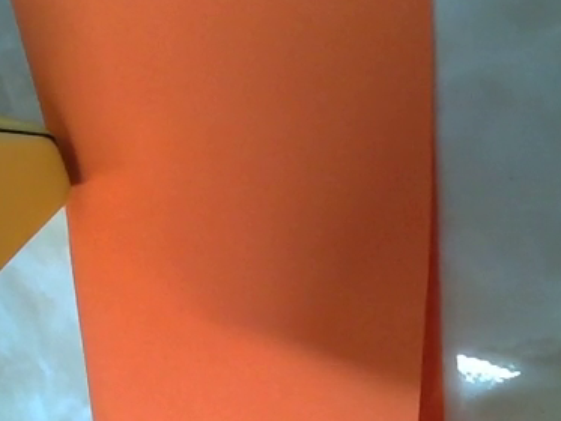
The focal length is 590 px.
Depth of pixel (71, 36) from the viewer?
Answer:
0.128 m
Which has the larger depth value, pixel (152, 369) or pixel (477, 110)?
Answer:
pixel (152, 369)
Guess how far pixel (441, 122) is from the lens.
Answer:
0.084 m
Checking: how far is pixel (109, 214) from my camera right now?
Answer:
0.135 m
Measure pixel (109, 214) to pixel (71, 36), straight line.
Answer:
0.039 m
